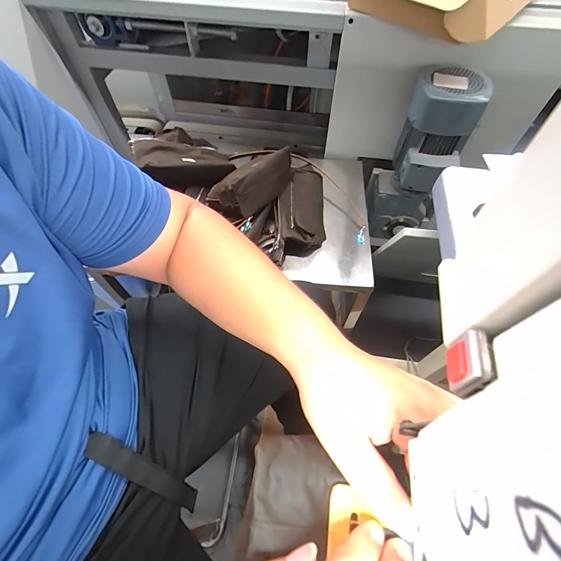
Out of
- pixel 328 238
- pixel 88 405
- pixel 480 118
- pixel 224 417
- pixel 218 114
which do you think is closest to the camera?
pixel 88 405

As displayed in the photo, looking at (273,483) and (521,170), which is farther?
(521,170)

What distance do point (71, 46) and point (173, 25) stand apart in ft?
1.01

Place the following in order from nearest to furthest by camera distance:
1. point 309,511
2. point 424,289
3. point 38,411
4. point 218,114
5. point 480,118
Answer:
point 309,511
point 38,411
point 480,118
point 424,289
point 218,114

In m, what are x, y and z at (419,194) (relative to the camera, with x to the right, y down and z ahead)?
(0.381, -0.237, 0.839)

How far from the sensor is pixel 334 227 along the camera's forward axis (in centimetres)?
83.3

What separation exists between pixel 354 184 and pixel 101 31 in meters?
0.79

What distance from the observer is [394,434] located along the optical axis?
0.19 metres

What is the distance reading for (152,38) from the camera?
2.694ft

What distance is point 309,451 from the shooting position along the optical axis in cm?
21.5

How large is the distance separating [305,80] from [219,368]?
0.79 m

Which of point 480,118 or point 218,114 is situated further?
point 218,114

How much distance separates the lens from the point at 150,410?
1.249ft

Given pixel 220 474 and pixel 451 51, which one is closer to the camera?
pixel 451 51

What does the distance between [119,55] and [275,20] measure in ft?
1.53

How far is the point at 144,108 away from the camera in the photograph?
54.23 inches

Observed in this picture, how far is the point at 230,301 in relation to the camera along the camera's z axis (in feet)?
0.95

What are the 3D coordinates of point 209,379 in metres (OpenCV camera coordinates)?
(-0.105, 0.146, 0.449)

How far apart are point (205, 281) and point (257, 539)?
0.679ft

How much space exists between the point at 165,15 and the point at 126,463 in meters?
0.99

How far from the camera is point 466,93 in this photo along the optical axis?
619 millimetres

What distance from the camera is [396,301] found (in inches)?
50.02

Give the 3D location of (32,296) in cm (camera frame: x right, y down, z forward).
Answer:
(-18.2, 1.2, 22.5)
